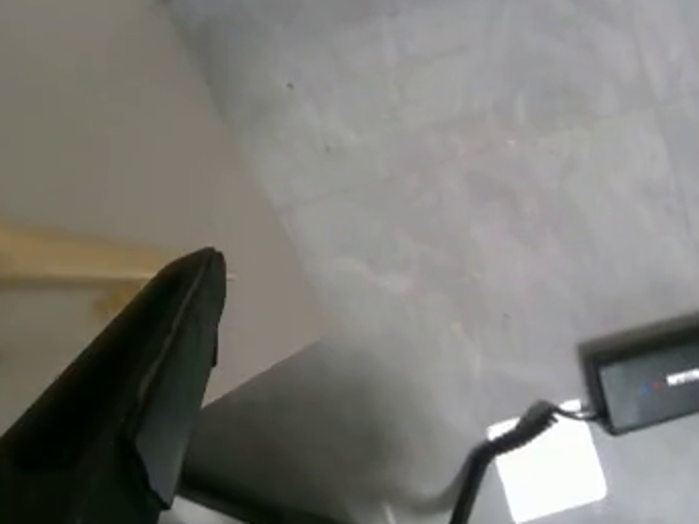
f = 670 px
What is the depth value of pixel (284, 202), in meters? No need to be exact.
0.82 m

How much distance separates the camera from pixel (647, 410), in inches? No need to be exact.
29 in

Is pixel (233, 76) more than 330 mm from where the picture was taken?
yes

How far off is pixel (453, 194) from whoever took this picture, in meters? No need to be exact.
0.80 m

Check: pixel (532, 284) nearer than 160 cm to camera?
yes

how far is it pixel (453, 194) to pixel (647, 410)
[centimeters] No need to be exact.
34 cm

